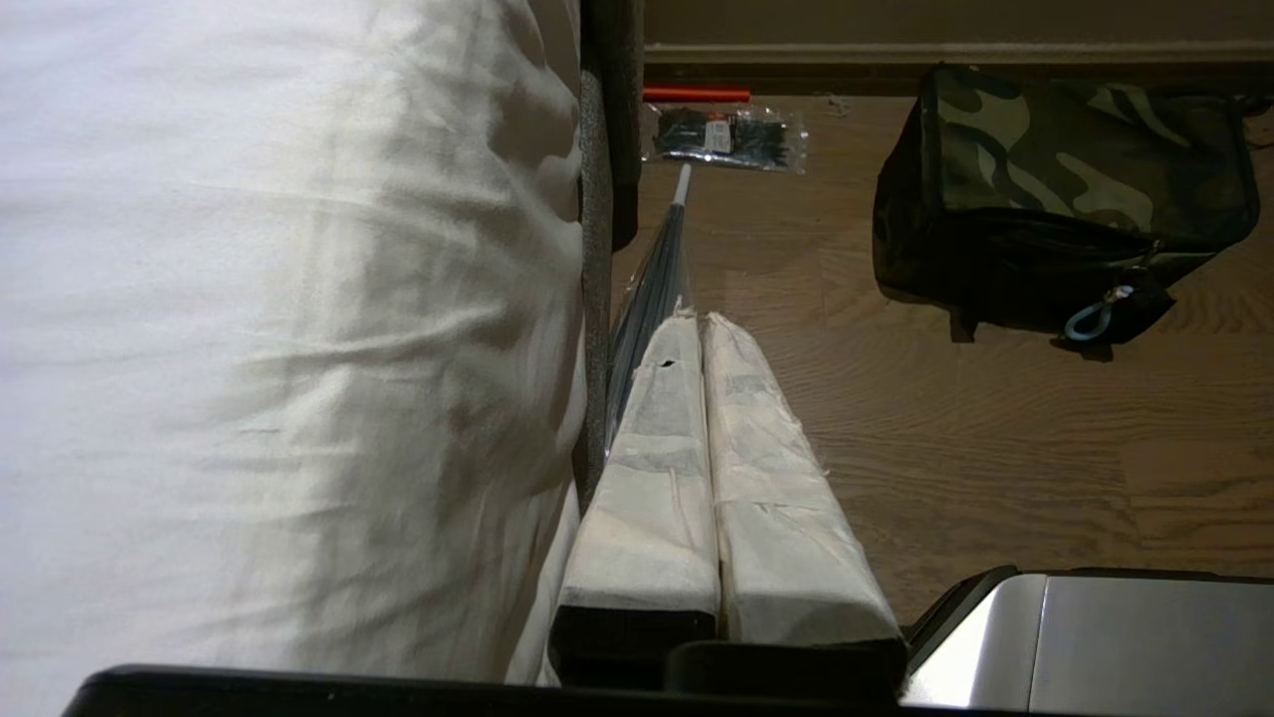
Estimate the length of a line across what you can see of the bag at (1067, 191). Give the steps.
Actual size ≈ 26.9 cm
Opposite edges: (1053, 331), (1079, 83)
Size in pixels = √((1079 − 1053)² + (331 − 83)²) = 249 px
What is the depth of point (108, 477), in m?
0.144
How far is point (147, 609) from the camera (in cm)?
13.6
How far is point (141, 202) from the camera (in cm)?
16.7
